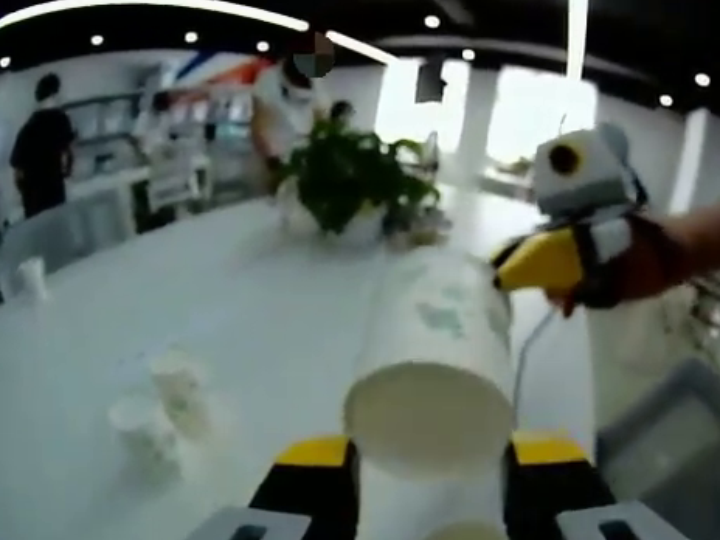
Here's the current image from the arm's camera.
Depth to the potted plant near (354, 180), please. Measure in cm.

Maybe 70.5 centimeters.

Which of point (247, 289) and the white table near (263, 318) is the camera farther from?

I think point (247, 289).

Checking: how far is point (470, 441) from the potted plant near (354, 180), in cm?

The distance is about 66.5 centimeters.

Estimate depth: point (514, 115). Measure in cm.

Point (514, 115) sits about 413.8 centimeters away.

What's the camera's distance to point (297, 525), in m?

It's about 0.057 meters away.

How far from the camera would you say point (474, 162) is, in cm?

The camera is 459.7 centimeters from point (474, 162).

